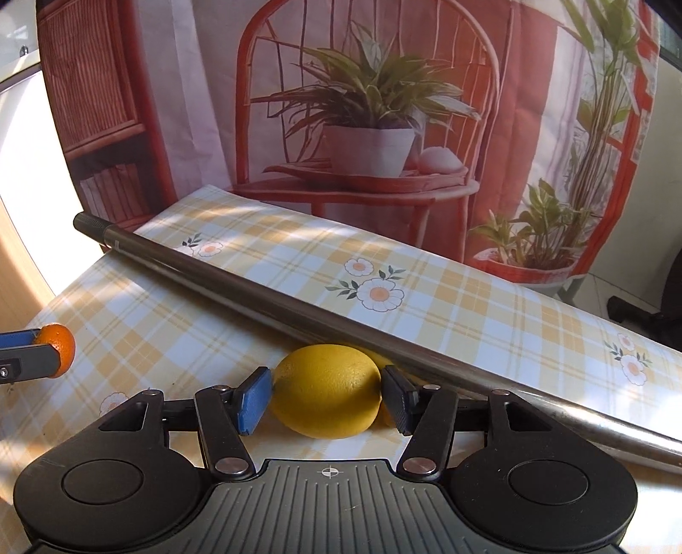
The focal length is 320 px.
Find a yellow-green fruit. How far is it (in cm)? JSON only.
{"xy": [327, 387], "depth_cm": 15.4}
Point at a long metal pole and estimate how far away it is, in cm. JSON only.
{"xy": [306, 322], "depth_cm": 21.4}
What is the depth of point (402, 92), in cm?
38.1
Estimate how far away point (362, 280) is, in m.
0.28
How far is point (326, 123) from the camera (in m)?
0.42
